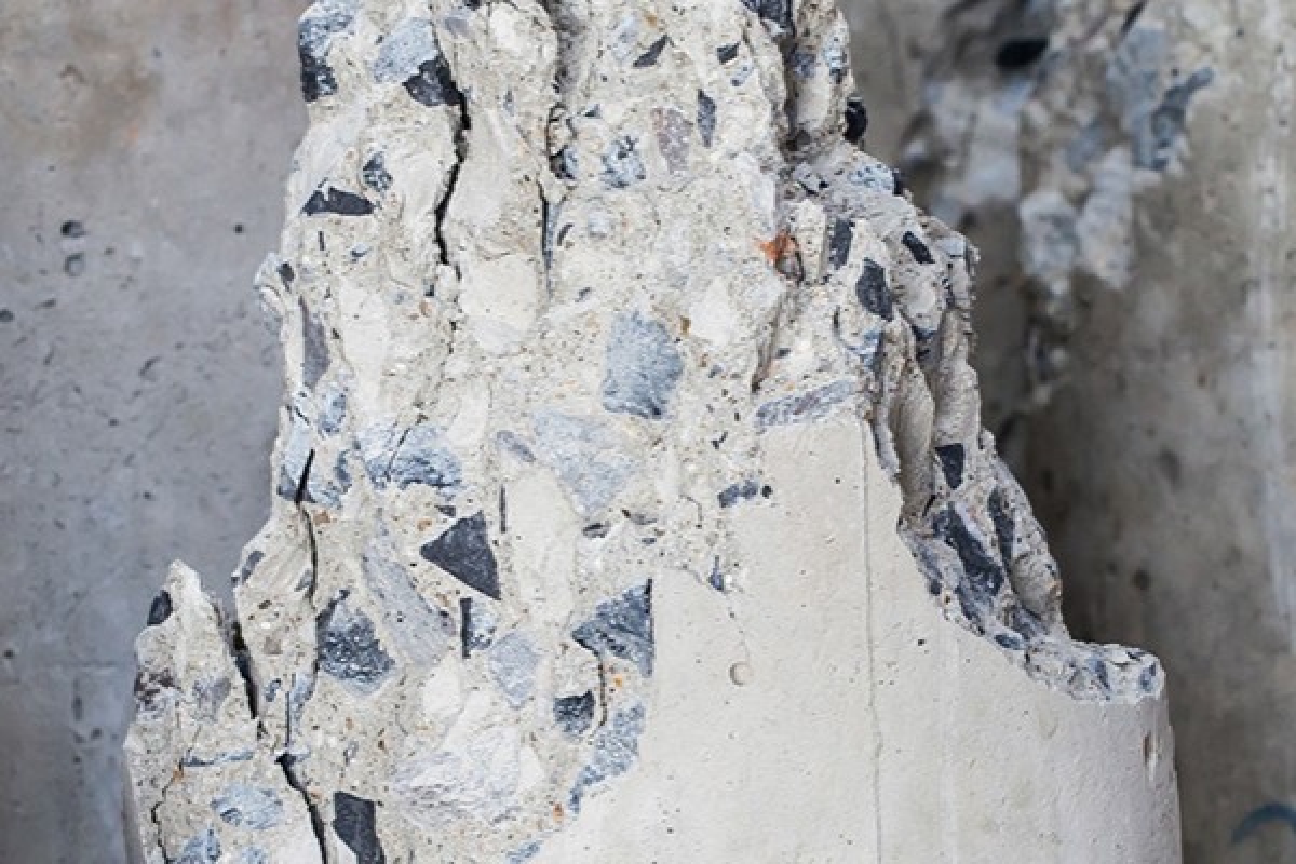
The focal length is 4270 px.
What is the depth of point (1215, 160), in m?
1.072
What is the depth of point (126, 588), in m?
1.043
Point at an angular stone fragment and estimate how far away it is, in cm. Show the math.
Pixel: (640, 368)
Edge pixels: (640, 316), (640, 415)
Apparent size = 415 - 316 = 99 px
Real size: about 1.9 cm
Depth = focal length * real size / apparent size = 4270 * 1.9 / 99 = 81.9 cm
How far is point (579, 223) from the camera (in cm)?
82.8
